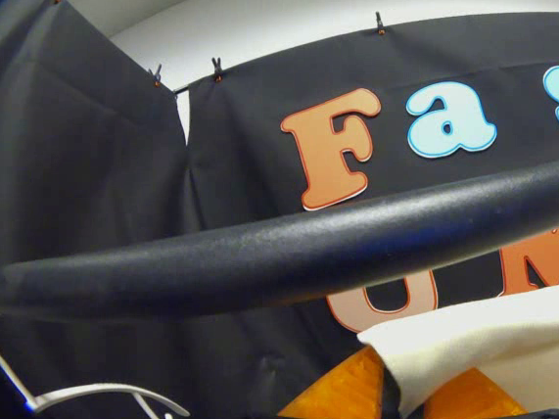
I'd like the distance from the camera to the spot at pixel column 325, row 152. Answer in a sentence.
Relative to the camera, the spot at pixel column 325, row 152 sits at a depth of 77.3 centimetres.
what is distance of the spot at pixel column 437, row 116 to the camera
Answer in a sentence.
The spot at pixel column 437, row 116 sits 64.7 centimetres from the camera.
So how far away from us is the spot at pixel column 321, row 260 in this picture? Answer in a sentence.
The spot at pixel column 321, row 260 appears at a camera distance of 6.4 centimetres.
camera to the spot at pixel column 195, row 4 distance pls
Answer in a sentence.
In this image, the depth of the spot at pixel column 195, row 4 is roughly 129.1 centimetres.
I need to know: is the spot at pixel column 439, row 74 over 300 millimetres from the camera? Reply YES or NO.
YES
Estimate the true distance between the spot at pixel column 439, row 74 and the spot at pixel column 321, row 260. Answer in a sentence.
The spot at pixel column 439, row 74 and the spot at pixel column 321, row 260 are 82.6 centimetres apart.
